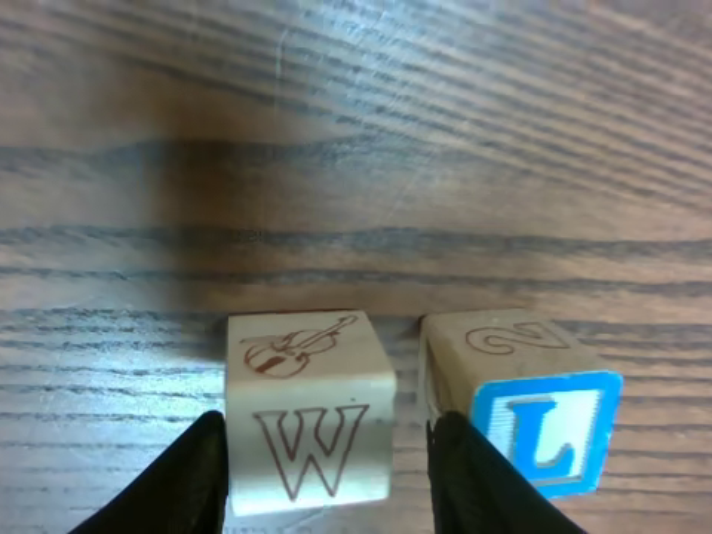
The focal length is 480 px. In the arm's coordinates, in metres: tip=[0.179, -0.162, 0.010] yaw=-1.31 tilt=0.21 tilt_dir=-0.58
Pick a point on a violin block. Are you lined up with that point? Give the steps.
Violin block: at (312, 376)
Where the gripper would land: (319, 438)
Gap right in the picture ≈ -0.003 m
Gap up in the picture ≈ 0.018 m
Picture right, in the arm's axes = (cos(yaw), sin(yaw)) = (cos(-1.31), sin(-1.31)) = (0.258, -0.966)
Picture up, in the arm's axes = (-sin(yaw), cos(yaw)) = (0.966, 0.258)
Move = gap right · picture right + gap up · picture up = -0.003 · (0.258, -0.966) + 0.018 · (0.966, 0.258) = (0.017, 0.008) m
New position = tip + move = (0.179, -0.162) + (0.017, 0.008) = (0.196, -0.154) m
Distance to move = √(0.017² + 0.008²) = 0.019 m
Lined up (within 0.02 m)? 0.019 < 0.02, so yes
